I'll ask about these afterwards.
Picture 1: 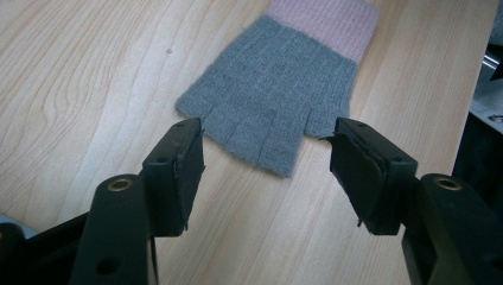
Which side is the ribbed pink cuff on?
Right.
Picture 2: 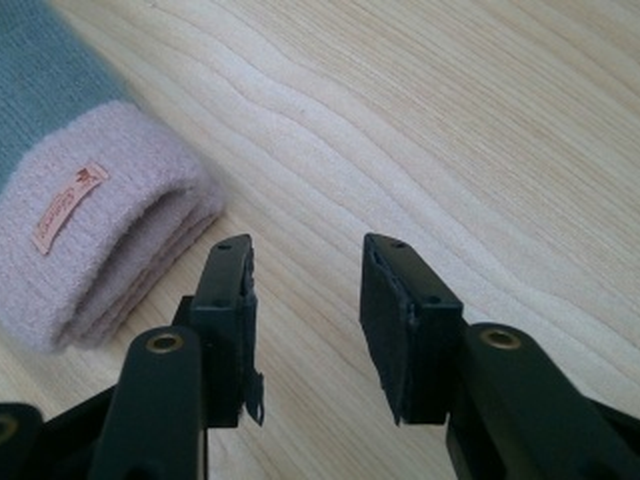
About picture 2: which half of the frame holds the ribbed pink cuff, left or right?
Left.
